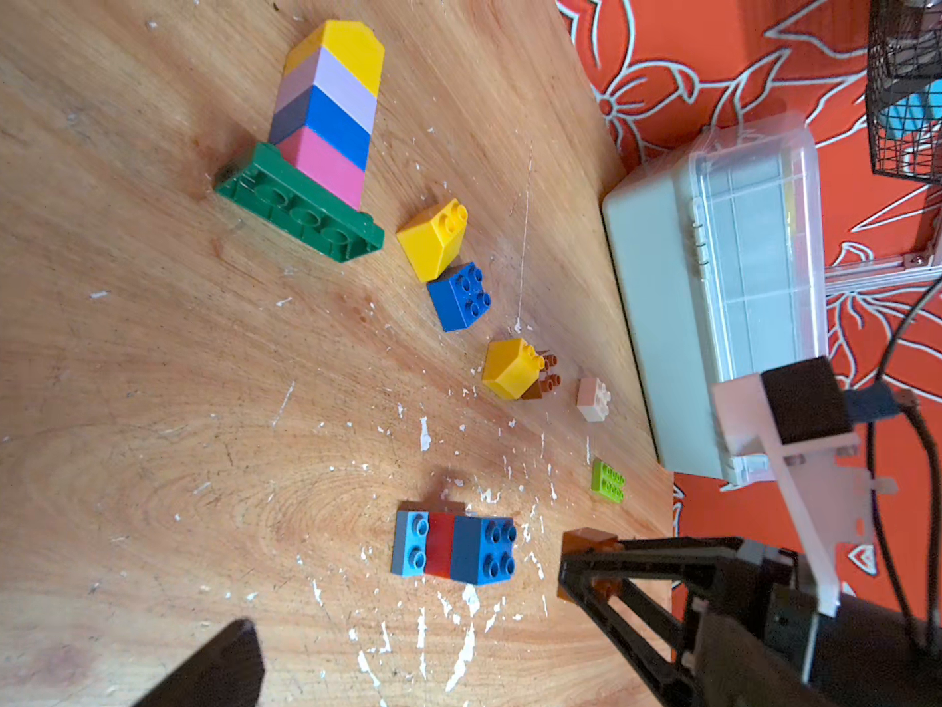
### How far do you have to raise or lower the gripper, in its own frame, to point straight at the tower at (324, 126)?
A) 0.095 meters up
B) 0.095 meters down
A) 0.095 meters up

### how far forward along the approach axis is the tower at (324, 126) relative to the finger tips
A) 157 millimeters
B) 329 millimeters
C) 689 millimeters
A) 157 millimeters

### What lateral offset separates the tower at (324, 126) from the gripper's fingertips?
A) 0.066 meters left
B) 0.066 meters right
A) 0.066 meters left

